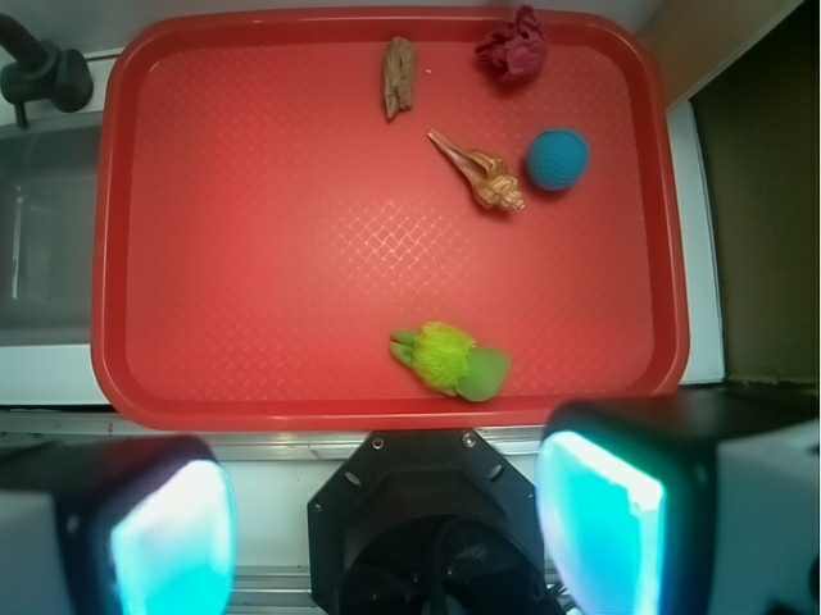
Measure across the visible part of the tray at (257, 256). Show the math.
Real span ≈ 39.9 cm
Edges: (97, 223), (676, 213)
Apparent span = √((676 - 97)² + (223 - 213)²) = 579 px
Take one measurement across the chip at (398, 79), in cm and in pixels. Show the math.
Real span ≈ 5.5 cm
Edges: (398, 36), (398, 113)
Apparent span = 113 - 36 = 77 px
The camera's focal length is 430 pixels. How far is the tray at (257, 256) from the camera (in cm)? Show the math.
Distance from the camera = focal length × real span / apparent span = 430 × 39.9 / 579 = 29.6 cm
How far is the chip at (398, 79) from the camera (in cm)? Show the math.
Distance from the camera = focal length × real span / apparent span = 430 × 5.5 / 77 = 30.7 cm
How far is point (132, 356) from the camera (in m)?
0.284
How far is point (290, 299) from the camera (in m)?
0.288
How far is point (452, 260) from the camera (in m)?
0.292
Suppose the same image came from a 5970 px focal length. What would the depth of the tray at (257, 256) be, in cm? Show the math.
Distance from the camera = focal length × real span / apparent span = 5970 × 39.9 / 579 = 411.4 cm
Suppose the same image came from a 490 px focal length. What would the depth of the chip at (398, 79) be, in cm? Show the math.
Distance from the camera = focal length × real span / apparent span = 490 × 5.5 / 77 = 35.0 cm
